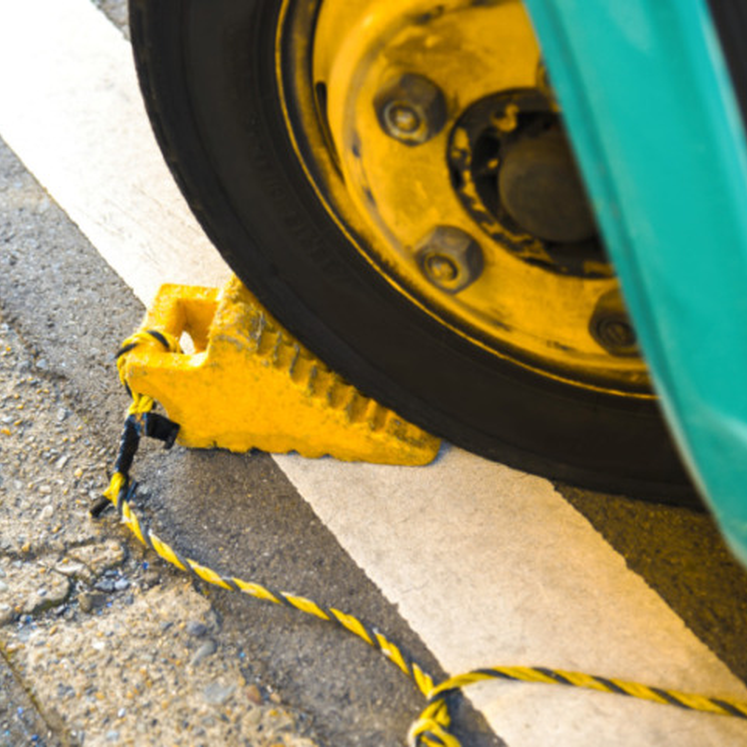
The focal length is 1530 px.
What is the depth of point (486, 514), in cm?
117.0
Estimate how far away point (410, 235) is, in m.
1.021
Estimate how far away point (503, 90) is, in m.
0.935
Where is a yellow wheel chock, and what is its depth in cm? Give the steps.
Location: (261, 384)
Edges: (143, 328), (429, 462)
Size in pixels = √((429 - 143)² + (462 - 328)²) = 316 px
Physical size ≈ 24.1 cm
Depth = focal length · physical size / size in pixels = 1530 · 24.1 / 316 = 116.7 cm
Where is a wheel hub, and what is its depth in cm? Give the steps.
Location: (545, 190)
Edges: (519, 140), (572, 243)
Size in pixels = √((572 - 519)² + (243 - 140)²) = 116 px
Physical size ≈ 7.0 cm
Depth = focal length · physical size / size in pixels = 1530 · 7.0 / 116 = 92.3 cm
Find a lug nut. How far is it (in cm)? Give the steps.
Location: (410, 109)
Edges: (382, 89), (440, 129)
Size in pixels = √((440 - 382)² + (129 - 89)²) = 70 px
Physical size ≈ 4.4 cm
Depth = focal length · physical size / size in pixels = 1530 · 4.4 / 70 = 96.2 cm
